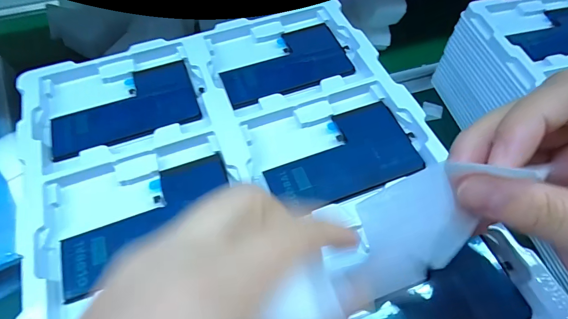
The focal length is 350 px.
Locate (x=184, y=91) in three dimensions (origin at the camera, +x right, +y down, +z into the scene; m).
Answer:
(-0.080, -0.055, 0.283)

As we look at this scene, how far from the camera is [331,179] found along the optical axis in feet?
0.786

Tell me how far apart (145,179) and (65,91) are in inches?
4.58

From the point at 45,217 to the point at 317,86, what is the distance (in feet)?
0.691

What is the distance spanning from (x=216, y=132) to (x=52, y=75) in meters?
0.150

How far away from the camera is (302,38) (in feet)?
1.034

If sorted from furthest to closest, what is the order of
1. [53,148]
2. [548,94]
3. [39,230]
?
[53,148]
[39,230]
[548,94]

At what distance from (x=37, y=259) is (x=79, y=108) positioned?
0.118m

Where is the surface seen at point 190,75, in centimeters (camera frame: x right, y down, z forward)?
(-7.8, -7.0, 29.1)

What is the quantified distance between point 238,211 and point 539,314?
0.184 metres

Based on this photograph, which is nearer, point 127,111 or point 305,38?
point 127,111

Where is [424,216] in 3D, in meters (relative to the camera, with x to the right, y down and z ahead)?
(0.058, 0.023, 0.143)

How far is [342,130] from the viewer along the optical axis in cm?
26.2

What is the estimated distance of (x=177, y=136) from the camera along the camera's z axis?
0.255m

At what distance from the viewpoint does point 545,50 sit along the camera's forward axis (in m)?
0.365

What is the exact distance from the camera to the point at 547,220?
4.84 inches

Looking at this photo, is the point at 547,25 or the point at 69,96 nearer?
the point at 69,96

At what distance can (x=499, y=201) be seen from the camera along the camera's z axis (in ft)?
0.431

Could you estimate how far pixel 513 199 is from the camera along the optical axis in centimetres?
12.9

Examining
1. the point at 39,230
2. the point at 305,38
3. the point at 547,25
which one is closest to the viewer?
the point at 39,230

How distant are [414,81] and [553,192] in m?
0.390

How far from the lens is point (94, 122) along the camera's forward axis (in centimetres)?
26.3

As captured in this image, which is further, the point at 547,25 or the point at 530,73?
the point at 547,25
